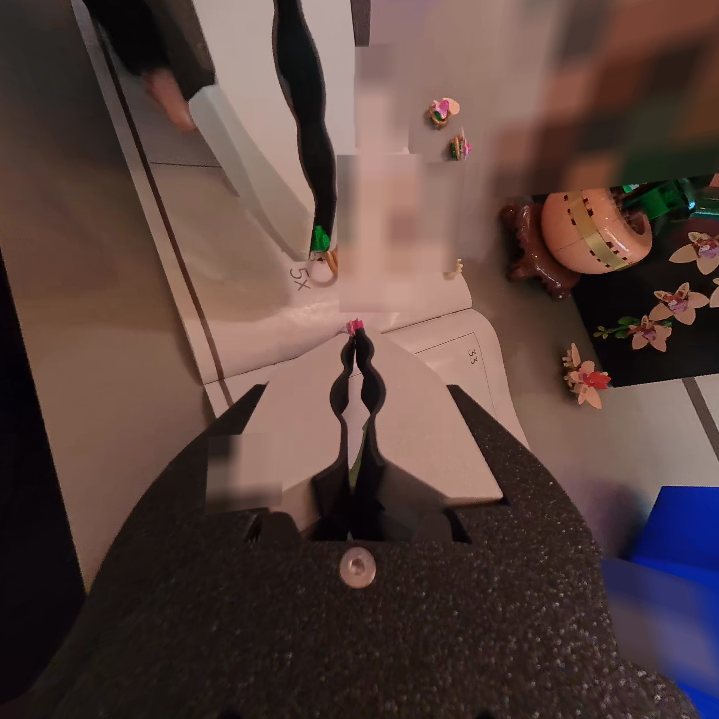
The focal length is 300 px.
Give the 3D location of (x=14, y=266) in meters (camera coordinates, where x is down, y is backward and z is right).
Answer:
(-0.032, -0.103, -0.118)

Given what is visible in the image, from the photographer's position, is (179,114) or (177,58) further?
(179,114)

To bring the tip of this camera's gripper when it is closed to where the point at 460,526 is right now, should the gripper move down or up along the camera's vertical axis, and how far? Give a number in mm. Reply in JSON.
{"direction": "down", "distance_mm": 43}

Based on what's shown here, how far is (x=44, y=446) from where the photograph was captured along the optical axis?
0.17 metres

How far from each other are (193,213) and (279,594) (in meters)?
0.15

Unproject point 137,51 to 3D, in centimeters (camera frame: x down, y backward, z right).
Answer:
(-8.6, -8.4, -6.2)

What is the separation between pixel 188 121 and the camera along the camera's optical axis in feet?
0.34

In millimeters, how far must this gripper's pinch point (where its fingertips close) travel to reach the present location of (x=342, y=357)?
37

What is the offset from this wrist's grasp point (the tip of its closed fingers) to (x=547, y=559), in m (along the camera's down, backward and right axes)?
(0.046, 0.089, 0.035)

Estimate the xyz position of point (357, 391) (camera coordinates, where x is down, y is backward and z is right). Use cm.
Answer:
(1.6, -15.1, -0.1)

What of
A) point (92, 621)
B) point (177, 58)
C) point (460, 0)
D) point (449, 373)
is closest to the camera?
point (92, 621)

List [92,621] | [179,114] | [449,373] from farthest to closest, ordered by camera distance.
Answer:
[449,373]
[179,114]
[92,621]

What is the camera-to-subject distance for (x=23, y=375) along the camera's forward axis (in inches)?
3.89

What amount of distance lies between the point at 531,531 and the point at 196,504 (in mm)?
67

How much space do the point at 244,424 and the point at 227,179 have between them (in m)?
0.13

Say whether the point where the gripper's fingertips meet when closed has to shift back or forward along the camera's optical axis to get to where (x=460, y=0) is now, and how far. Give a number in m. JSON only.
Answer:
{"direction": "forward", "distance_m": 0.192}

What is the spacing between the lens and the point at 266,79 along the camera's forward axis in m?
0.09

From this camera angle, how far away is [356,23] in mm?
109

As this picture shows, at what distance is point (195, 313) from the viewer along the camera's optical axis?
12.6cm

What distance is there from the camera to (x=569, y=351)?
0.808 ft

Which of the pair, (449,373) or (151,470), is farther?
(449,373)

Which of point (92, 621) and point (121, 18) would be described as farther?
point (121, 18)

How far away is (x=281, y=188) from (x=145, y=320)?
74mm

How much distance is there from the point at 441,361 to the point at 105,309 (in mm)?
162

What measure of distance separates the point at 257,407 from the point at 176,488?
2.7 centimetres

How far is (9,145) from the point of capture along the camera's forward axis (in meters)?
0.11

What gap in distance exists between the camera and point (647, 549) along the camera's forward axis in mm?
215
